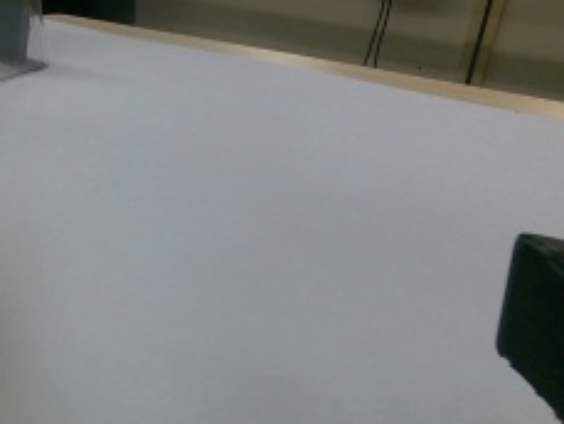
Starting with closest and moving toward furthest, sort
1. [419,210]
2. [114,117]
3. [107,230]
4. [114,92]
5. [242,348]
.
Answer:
[242,348]
[107,230]
[419,210]
[114,117]
[114,92]

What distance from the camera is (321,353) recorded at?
19.8cm

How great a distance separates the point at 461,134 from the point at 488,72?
1257 mm

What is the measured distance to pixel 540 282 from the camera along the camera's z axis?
91 mm

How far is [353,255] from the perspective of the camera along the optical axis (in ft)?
0.824

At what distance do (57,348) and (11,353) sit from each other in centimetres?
1.7

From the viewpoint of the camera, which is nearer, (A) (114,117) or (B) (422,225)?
(B) (422,225)

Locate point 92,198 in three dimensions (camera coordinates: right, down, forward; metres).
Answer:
(-0.101, -0.007, 0.275)

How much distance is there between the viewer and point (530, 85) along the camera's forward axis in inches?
59.18

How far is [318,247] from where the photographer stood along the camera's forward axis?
254 millimetres

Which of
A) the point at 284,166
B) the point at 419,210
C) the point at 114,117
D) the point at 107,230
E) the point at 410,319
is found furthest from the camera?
the point at 114,117

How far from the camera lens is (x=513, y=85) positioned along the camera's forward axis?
1.515 metres

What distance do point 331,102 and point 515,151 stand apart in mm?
128

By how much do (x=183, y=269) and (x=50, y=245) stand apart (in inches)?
2.59

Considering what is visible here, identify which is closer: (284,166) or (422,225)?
(422,225)

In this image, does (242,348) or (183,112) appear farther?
(183,112)

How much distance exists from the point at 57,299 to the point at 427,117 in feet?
0.945

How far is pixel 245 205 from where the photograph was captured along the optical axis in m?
0.280

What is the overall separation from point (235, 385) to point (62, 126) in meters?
0.243

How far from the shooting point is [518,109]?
1.542 ft

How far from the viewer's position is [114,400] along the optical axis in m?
0.171

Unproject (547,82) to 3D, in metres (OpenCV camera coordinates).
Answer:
(0.662, -0.328, 1.487)

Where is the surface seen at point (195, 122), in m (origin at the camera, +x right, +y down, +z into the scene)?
(-0.060, -0.062, 0.366)
